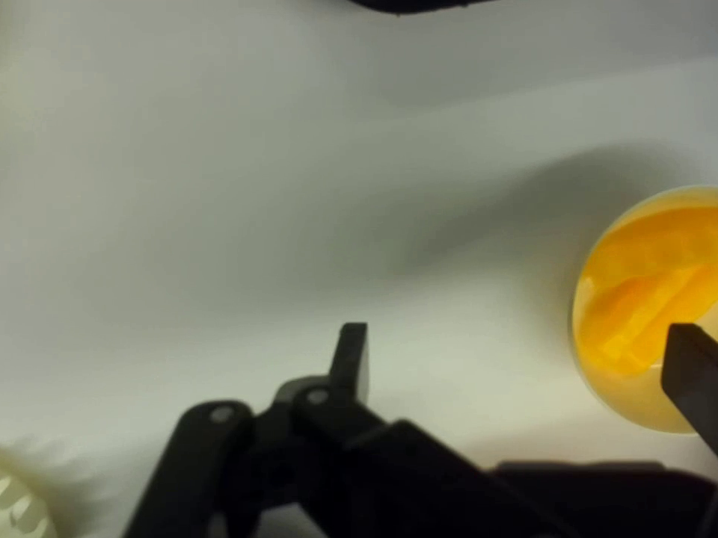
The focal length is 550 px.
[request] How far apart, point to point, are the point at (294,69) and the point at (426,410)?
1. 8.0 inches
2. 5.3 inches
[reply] 2
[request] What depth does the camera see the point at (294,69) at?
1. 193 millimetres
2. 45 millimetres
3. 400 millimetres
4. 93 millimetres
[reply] 1
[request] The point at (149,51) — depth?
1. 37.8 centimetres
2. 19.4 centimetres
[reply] 2
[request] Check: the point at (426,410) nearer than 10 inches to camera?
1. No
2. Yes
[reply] 2
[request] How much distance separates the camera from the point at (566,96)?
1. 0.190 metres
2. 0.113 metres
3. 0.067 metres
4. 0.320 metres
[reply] 1
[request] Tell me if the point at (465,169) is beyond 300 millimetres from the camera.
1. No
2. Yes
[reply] 1
